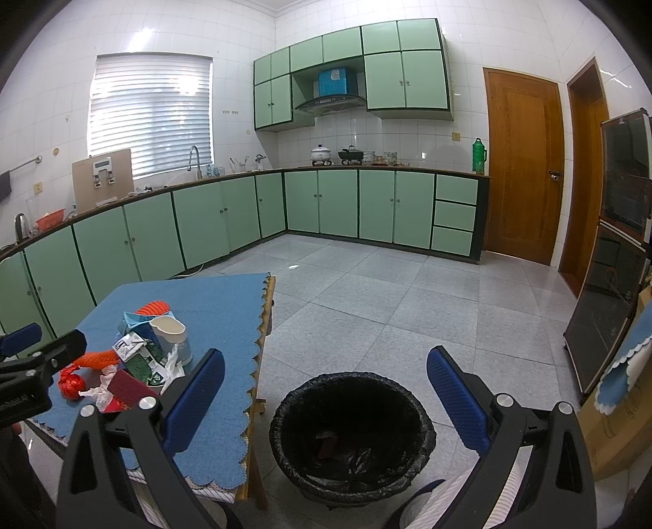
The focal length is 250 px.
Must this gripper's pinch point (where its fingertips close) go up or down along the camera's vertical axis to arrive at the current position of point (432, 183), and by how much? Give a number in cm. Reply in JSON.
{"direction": "up", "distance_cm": 82.6}

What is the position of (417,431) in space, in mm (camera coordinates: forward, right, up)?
(433, 192, -327)

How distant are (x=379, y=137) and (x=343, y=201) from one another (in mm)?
900

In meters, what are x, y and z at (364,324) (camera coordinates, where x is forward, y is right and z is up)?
(1.279, 0.200, -0.248)

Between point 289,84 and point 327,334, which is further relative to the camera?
point 289,84

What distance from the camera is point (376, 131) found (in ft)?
7.909

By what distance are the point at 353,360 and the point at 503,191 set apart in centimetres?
225.8

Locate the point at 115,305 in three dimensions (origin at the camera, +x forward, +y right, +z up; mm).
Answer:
(518, -592, -79)

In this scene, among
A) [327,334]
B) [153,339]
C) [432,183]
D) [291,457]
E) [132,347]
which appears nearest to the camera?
[132,347]

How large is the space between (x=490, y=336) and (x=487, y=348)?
10.5 centimetres

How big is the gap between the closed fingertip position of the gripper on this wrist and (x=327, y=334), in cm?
111.9

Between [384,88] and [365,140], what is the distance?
763mm

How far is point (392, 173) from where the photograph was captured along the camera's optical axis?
202.5 cm

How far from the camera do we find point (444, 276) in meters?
1.760

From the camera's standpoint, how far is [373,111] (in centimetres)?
199.2

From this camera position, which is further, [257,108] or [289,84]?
[257,108]

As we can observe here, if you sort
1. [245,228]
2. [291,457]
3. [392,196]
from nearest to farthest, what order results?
[291,457] < [392,196] < [245,228]

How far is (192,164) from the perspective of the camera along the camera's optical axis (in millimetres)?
2137

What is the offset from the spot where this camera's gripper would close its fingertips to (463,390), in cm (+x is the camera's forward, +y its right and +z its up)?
(-5.0, 5.2, -0.7)

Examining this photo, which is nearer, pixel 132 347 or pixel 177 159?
pixel 132 347

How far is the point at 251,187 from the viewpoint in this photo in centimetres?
231.0

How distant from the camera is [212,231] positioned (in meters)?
2.039

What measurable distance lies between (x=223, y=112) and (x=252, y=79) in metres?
0.709

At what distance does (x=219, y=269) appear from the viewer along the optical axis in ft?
6.804

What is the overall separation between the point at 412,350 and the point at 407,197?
4.756 ft

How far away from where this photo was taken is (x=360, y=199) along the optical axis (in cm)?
229.0

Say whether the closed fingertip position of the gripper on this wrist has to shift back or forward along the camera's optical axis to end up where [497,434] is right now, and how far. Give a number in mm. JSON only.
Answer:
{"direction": "back", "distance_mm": 77}
